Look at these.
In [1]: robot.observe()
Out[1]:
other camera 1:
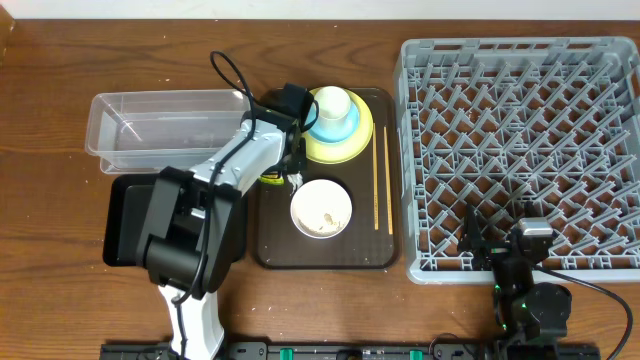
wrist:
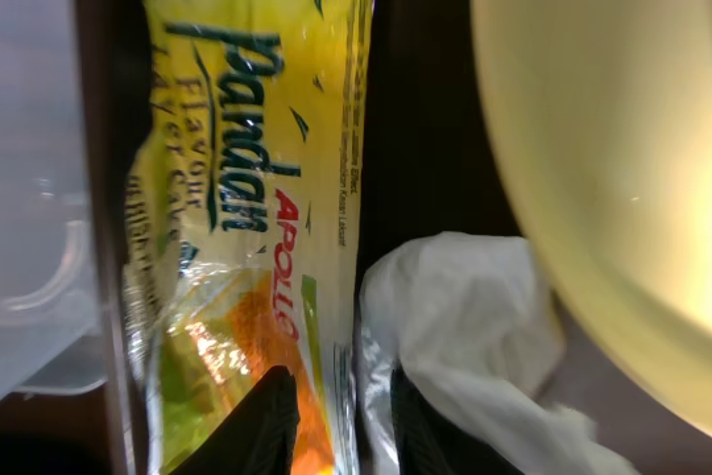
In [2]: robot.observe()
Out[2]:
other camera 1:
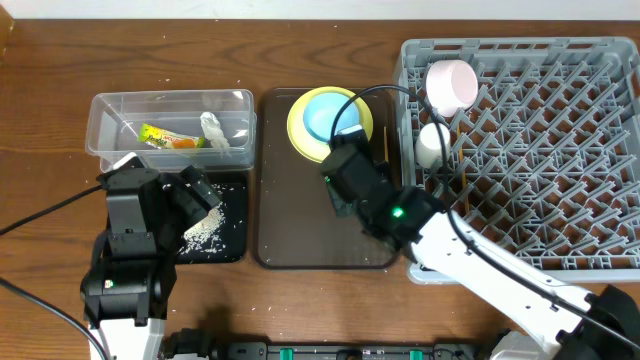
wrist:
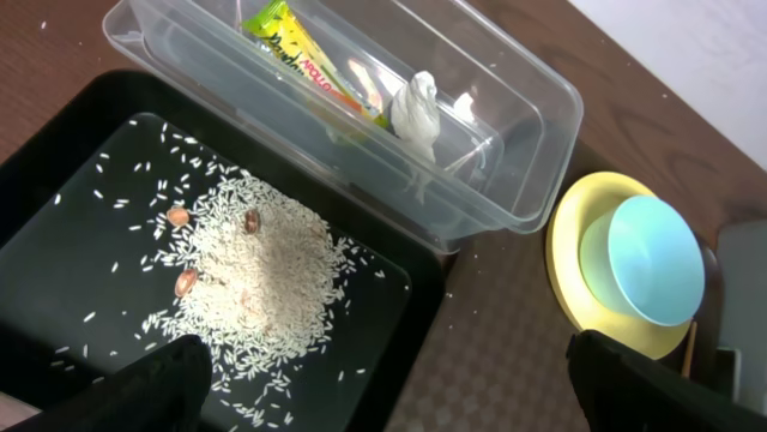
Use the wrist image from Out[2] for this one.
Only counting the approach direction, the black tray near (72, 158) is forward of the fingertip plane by 18.1 centimeters.
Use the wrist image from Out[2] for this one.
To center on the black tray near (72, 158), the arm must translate left.
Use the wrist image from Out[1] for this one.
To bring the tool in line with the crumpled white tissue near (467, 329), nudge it right.
